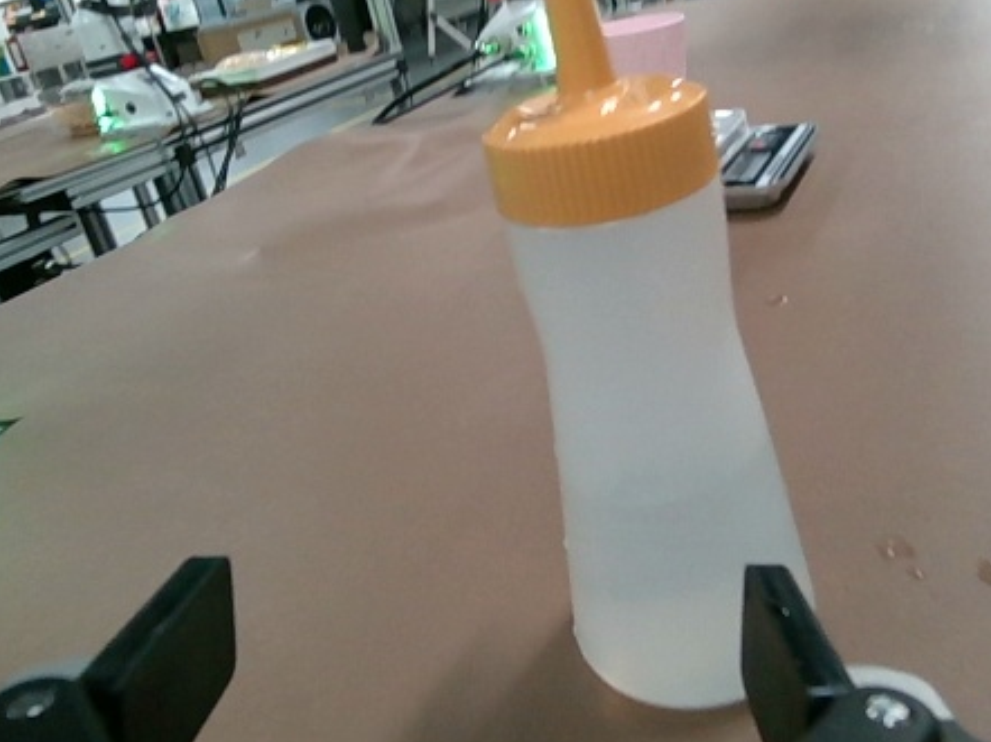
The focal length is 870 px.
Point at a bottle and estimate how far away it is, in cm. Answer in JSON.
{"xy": [604, 164], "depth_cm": 17.8}
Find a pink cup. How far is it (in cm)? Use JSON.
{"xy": [644, 41], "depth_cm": 59.3}
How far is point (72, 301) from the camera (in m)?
0.703
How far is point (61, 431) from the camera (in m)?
0.477
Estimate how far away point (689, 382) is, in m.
0.201
